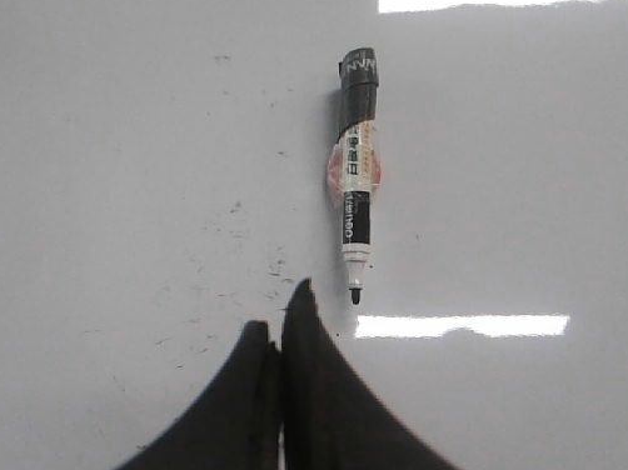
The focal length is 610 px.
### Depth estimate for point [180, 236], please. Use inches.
13.3

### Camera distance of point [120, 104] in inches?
13.9

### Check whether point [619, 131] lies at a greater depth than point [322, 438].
Yes

